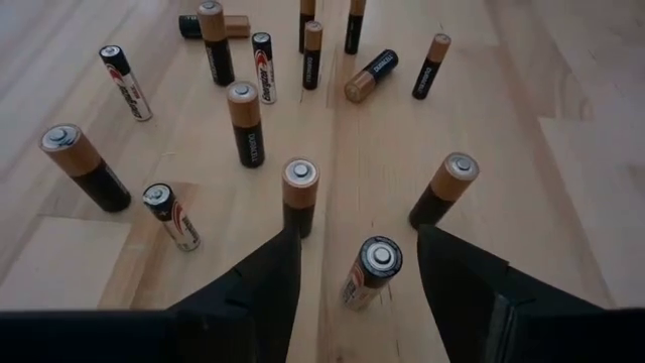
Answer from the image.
Question: Tell me the distance between the camera and the copper battery located at (458, 171). Report lengths in centimeters.
Answer: Estimated at 12.9cm.

Question: the copper battery located at (458, 171) how wide
Report lengths in centimeters.
Answer: I'd put it at 1.3cm.

